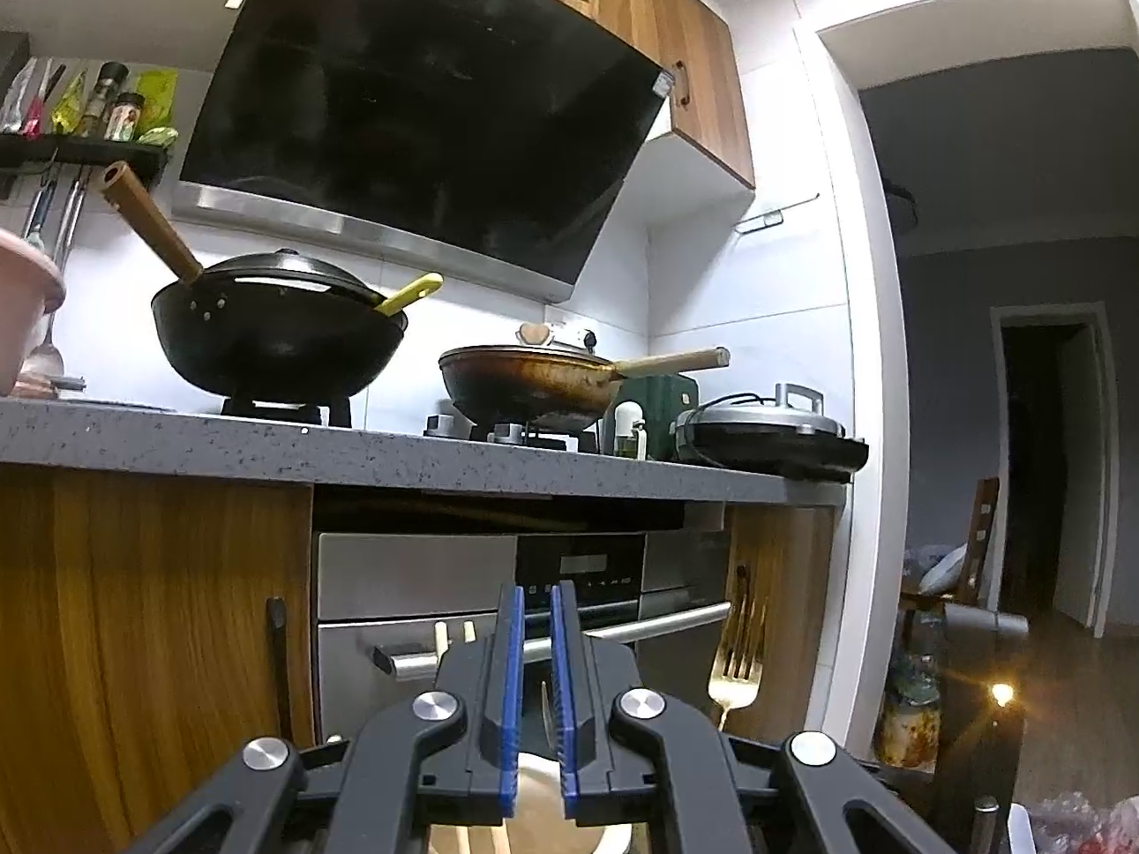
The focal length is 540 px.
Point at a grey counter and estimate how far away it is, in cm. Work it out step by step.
Position in the image: (363, 443)
Edge pixels: (336, 485), (340, 429)
Size in pixels = √((340 − 336)² + (485 − 429)²) = 56 px
Actual size ≈ 4.3 cm
Distance = focal length × actual size ÷ size in pixels = 540 × 4.3 ÷ 56 = 41.5 cm
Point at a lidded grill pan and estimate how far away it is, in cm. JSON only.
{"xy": [768, 434], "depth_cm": 83.7}
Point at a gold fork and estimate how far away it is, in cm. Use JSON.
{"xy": [735, 668], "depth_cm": 25.8}
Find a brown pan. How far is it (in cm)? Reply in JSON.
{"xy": [530, 390], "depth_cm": 82.6}
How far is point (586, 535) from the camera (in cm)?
59.7
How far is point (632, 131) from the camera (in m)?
1.039
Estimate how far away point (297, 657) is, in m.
0.398
